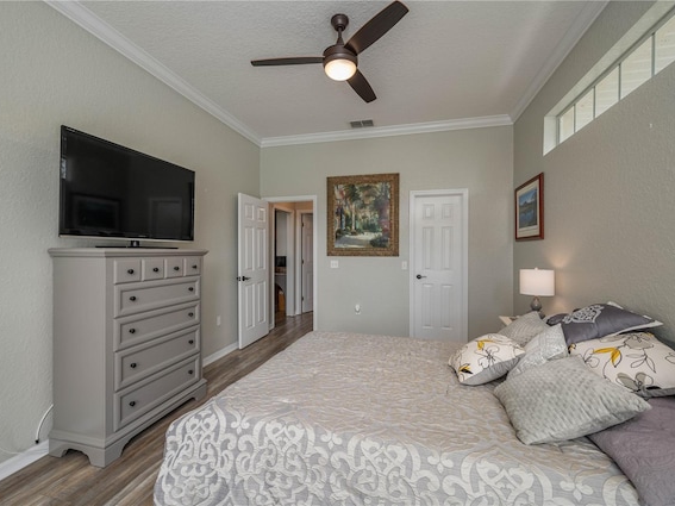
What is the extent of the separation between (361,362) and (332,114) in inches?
115

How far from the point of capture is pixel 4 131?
168 cm

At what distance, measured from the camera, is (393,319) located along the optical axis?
13.4 ft

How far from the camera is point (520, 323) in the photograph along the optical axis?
191cm

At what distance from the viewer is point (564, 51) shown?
238cm

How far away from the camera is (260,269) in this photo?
4220 mm

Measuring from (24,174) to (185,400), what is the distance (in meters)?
1.86

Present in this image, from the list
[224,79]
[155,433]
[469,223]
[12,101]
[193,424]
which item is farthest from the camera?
[469,223]

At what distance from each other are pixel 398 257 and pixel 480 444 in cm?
307

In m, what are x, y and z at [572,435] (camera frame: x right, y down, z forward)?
(0.79, 0.62, 1.03)

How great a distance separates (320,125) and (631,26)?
2924 mm

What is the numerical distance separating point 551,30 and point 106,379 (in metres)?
3.80

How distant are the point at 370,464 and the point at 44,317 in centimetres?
214

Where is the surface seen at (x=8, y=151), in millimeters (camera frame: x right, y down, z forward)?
(-1877, -578, 1709)

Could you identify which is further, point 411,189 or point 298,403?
point 411,189

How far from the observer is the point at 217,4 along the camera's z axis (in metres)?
1.98

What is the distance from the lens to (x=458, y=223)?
392 centimetres

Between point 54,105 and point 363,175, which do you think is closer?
point 54,105

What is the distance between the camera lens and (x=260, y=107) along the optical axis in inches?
135

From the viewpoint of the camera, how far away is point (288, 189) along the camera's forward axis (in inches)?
174

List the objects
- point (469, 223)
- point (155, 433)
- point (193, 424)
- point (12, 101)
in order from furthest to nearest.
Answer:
1. point (469, 223)
2. point (155, 433)
3. point (12, 101)
4. point (193, 424)

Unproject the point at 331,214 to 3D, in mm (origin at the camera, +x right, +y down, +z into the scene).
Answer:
(-86, -536, 4257)
